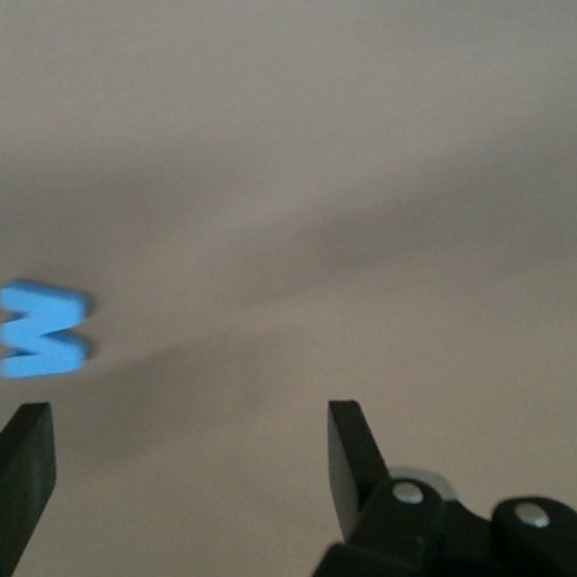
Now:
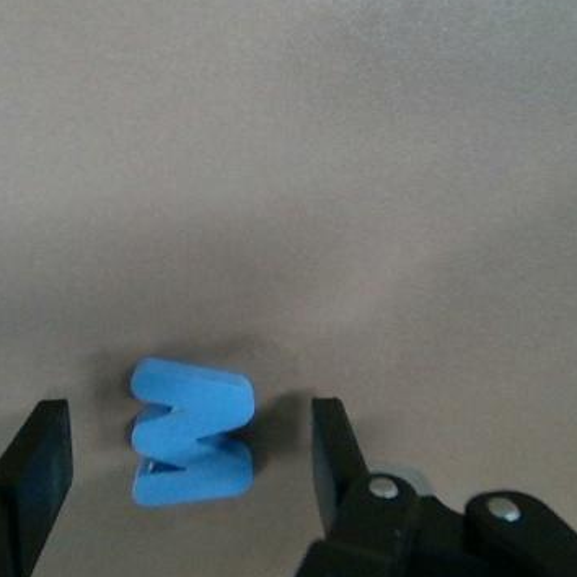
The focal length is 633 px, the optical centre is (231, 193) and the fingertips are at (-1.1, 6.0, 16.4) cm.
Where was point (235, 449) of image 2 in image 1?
[70, 340]
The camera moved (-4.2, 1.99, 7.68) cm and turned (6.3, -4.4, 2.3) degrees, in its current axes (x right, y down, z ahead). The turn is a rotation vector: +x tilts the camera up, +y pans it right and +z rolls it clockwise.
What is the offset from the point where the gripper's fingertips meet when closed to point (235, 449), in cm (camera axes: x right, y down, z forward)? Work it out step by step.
Match in image 1: (70, 340)
Lens distortion: small
Corrected for the turn = (70, 340) rotated by (-6.3, 4.4, -2.3) degrees = (124, 418)
Shift in x = 124 - 235 = -111 px
Pixels from centre = 124 - 231 = -107 px
Depth = (focal length * move right - pixels from centre * move ahead) / shift = (633 * (-4.2) - (-107) * 7.68) / (-111) = (-2658.6 - (-821.76)) / (-111) = -1836.84 / (-111) = 16.5 cm
Right of the camera = (x - centre x) * depth / focal length = (235 - 231) * 16.5 / 633 = 0.1 cm
Down from the camera = (y - centre y) * depth / focal length = (449 - 193) * 16.5 / 633 = 6.7 cm
From the fingertips = (right, down, depth) - fingertips = (0.1, 6.7, 16.5) - (-1.1, 6.0, 16.4) = (1.2, 0.7, 0.1) cm
Would the fingertips close on that exact spot? yes
